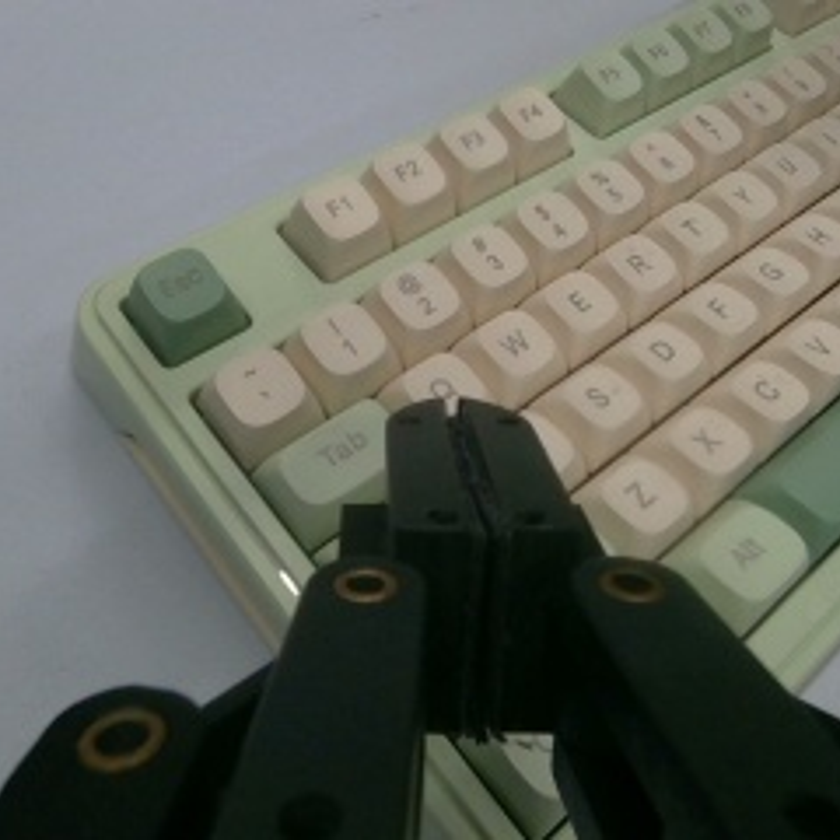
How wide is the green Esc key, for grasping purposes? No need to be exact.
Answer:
20 mm
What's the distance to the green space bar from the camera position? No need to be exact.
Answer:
141 mm
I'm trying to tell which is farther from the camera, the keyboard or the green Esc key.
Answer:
the keyboard
